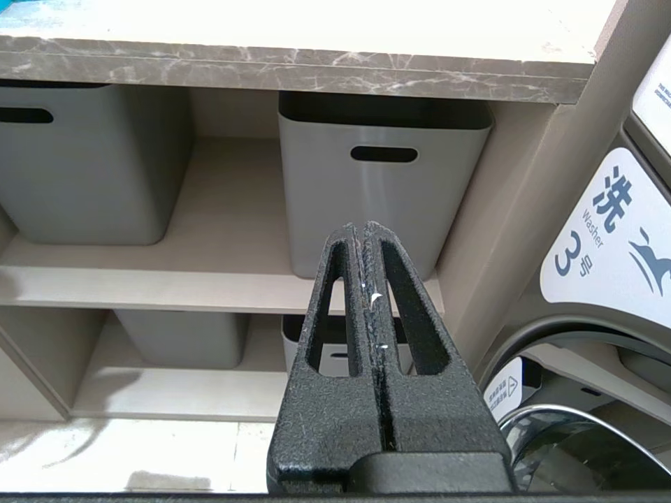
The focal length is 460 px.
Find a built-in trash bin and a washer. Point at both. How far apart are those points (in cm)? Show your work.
Built-in trash bin: pixel (379, 151), depth ~ 55.0 cm
Washer: pixel (630, 344), depth ~ 30.0 cm
Offset in the image plane ~ 22.9 cm
Depth offset = 55.0 - 30.0 = 25.0 cm
Distance = sqrt(offset in the image plane**2 + depth offset**2) = sqrt(22.9**2 + 25.0**2) = 33.9 cm
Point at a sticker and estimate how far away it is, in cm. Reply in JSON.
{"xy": [627, 264], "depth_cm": 30.3}
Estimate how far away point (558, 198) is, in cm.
45.5
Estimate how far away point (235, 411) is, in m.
1.009
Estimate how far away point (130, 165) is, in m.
0.639
